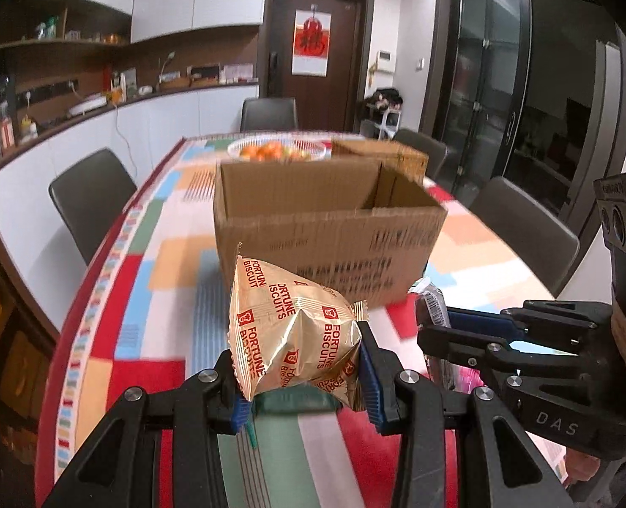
the gold biscuit packet near x=294, y=333 distance to camera: 0.09 metres
depth excess of the dining table near x=142, y=270 over the open cardboard box near x=328, y=233: 0.12 metres
estimated depth of the point at x=427, y=215: 0.24 metres
range the dining table near x=142, y=270 to the gold biscuit packet near x=294, y=333: 0.36 metres
straight-line distance the point at x=427, y=215 to the open cardboard box near x=328, y=233: 0.11 metres
